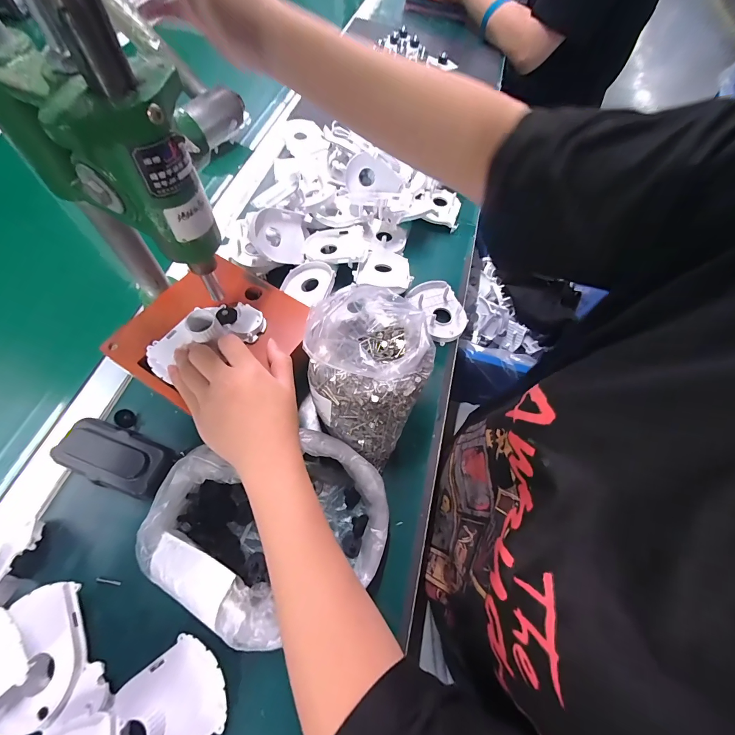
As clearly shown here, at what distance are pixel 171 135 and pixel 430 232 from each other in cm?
42.0

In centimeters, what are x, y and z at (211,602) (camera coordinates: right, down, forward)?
(-12.3, 18.5, 26.8)

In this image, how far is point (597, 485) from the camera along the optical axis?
0.191m

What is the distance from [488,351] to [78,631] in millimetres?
609

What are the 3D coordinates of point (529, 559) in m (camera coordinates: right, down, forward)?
(0.097, 0.114, 0.203)

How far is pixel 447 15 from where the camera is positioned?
797 mm

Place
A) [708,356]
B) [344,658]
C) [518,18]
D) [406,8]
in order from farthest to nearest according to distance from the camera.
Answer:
[406,8] > [518,18] > [344,658] > [708,356]

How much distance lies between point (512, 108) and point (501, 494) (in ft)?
1.037

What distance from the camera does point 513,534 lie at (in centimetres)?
21.6

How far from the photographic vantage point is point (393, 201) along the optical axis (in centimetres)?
49.0

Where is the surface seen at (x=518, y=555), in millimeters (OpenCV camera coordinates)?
(92, 115, 208)

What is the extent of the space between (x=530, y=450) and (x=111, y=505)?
373mm

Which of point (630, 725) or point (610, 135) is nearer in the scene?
point (630, 725)

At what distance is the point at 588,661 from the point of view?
0.163 meters

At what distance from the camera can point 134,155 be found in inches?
7.04

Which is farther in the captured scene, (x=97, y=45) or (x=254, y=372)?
(x=254, y=372)

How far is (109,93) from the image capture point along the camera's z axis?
0.165 metres

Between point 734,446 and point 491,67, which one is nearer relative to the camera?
point 734,446

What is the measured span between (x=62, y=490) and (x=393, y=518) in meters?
0.318

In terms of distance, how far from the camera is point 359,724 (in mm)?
209

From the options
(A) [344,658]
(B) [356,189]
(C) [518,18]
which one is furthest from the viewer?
(C) [518,18]

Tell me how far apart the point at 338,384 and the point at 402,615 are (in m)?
0.203

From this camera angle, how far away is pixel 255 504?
0.855ft
